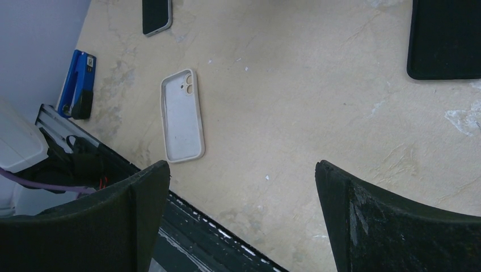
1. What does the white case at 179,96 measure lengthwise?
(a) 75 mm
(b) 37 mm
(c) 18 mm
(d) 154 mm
d
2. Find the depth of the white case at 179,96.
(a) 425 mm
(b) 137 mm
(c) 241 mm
a
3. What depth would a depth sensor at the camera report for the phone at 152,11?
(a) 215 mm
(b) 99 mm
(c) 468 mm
c
